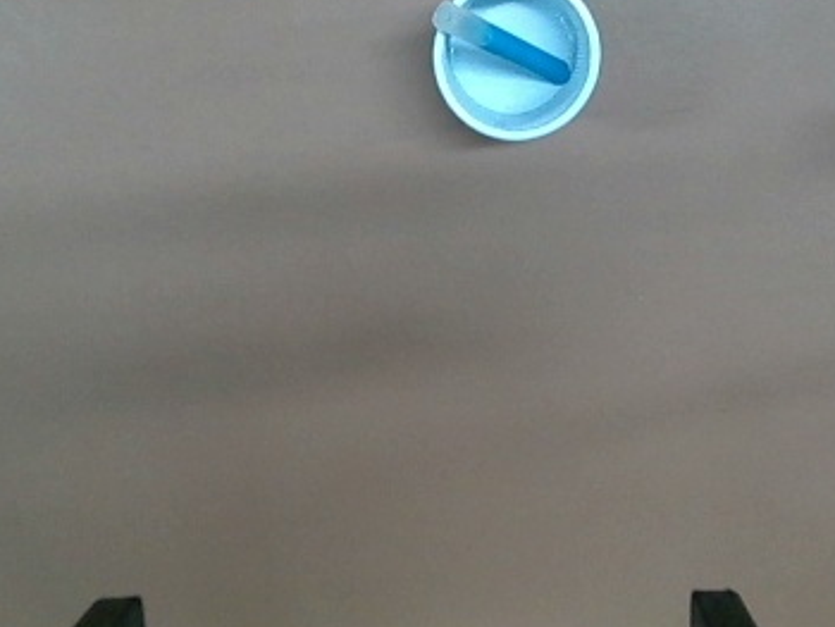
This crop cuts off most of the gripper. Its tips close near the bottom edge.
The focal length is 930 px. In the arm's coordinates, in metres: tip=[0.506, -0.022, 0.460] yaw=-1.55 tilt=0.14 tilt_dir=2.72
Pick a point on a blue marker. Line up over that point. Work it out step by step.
Blue marker: pixel (523, 51)
Spot straight below the gripper: (499, 194)
Gap right in the image ~ 0.016 m
Gap up in the image ~ 0.093 m
Image right, in the arm's axes = (cos(yaw), sin(yaw)) = (cos(-1.55), sin(-1.55)) = (0.021, -1.000)
Image up, in the arm's axes = (-sin(yaw), cos(yaw)) = (1.000, 0.021)
Move = gap right * image right + gap up * image up = 0.016 * (0.021, -1.000) + 0.093 * (1.000, 0.021) = (0.093, -0.014) m
Target = tip + move = (0.506, -0.022) + (0.093, -0.014) = (0.599, -0.036) m
Distance to move = sqrt(0.093**2 + (-0.014)**2) = 0.094 m
Lined up to begin with (within 0.02 m)? 0.094 >= 0.02, so no
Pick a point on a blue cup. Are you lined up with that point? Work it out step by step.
Blue cup: pixel (518, 129)
Spot straight below the gripper: (499, 194)
Gap right in the image ~ 0.014 m
Gap up in the image ~ 0.051 m
Image right, in the arm's axes = (cos(yaw), sin(yaw)) = (cos(-1.55), sin(-1.55)) = (0.021, -1.000)
Image up, in the arm's axes = (-sin(yaw), cos(yaw)) = (1.000, 0.021)
Move = gap right * image right + gap up * image up = 0.014 * (0.021, -1.000) + 0.051 * (1.000, 0.021) = (0.051, -0.013) m
Target = tip + move = (0.506, -0.022) + (0.051, -0.013) = (0.557, -0.035) m
Distance to move = sqrt(0.051**2 + (-0.013)**2) = 0.053 m
Lined up (within 0.02 m)? 0.053 >= 0.02, so no
